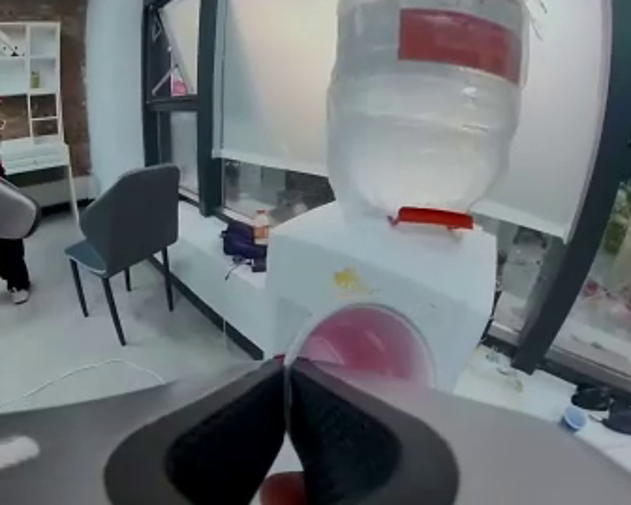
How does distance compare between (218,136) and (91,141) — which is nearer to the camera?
(218,136)

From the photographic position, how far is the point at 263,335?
1100 millimetres

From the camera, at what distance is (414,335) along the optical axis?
0.13 meters

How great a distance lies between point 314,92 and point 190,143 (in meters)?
1.11

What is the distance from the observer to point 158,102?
1659 millimetres

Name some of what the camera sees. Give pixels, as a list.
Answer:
- white water dispenser (387, 271)

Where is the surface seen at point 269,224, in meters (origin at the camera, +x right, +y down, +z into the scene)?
(-0.208, -0.126, 1.261)

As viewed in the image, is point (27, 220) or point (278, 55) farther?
point (278, 55)

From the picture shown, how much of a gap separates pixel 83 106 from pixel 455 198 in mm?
3237

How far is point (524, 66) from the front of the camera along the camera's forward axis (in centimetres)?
25.2

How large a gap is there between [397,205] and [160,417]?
12.73 inches

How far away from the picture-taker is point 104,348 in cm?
107.9

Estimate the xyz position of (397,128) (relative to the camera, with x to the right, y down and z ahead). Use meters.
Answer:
(0.090, -0.132, 0.285)

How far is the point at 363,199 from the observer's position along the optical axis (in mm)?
373

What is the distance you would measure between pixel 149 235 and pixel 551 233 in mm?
1372

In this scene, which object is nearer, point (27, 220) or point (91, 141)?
point (27, 220)

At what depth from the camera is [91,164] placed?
91.02 inches

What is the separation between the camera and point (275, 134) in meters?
1.20
